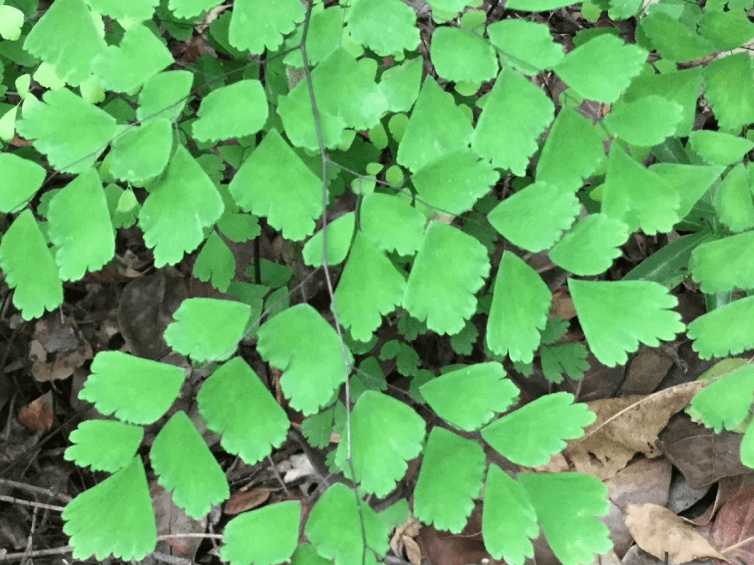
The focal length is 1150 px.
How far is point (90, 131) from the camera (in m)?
0.249
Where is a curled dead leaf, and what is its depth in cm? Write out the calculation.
Location: (667, 534)
Edges: (623, 512), (722, 560)
Size in pixels = sqrt((722 - 623)^2 + (560 - 512)^2) = 110 px
Real size ≈ 3.2 cm
Distance from the camera = focal length * real size / size in pixels = 1150 * 3.2 / 110 = 33.5 cm
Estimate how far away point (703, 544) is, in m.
0.333
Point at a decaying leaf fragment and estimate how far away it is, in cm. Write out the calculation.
Location: (626, 429)
Edges: (572, 465), (700, 381)
Size in pixels = sqrt((700 - 572)^2 + (465 - 381)^2) = 153 px
Real size ≈ 4.7 cm
Distance from the camera = focal length * real size / size in pixels = 1150 * 4.7 / 153 = 35.3 cm
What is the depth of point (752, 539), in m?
0.329
